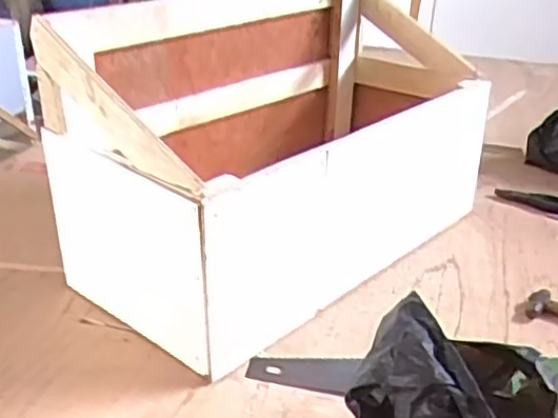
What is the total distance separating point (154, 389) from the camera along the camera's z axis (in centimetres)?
75.4

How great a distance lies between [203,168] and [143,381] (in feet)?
1.218

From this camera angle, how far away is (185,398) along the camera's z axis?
0.735 meters

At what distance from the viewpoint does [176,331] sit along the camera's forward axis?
777 millimetres

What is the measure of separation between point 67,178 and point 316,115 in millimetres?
482

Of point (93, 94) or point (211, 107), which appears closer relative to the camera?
point (93, 94)

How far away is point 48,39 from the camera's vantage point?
769mm

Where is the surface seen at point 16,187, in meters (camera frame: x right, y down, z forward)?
(-0.425, -0.034, 1.136)

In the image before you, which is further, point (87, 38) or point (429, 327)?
point (87, 38)

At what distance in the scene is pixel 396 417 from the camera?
56.9cm

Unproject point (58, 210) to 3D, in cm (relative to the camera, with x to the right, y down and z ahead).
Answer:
(-27.8, 0.2, 88.0)

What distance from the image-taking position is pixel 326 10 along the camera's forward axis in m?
1.102

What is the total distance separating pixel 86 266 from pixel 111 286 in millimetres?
50

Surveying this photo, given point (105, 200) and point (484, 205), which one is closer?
point (105, 200)

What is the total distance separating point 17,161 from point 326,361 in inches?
29.29

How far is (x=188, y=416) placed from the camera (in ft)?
2.352

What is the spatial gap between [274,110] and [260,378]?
0.459m

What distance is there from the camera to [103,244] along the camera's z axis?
0.830m

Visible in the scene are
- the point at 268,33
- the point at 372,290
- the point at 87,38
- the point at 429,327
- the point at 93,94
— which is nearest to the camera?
the point at 429,327

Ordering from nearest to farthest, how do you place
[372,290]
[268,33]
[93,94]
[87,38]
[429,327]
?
[429,327] < [93,94] < [87,38] < [372,290] < [268,33]

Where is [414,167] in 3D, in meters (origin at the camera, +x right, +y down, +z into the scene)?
(0.209, -0.063, 1.051)

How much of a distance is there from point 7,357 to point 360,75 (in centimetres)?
71.6

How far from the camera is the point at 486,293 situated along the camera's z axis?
2.936ft
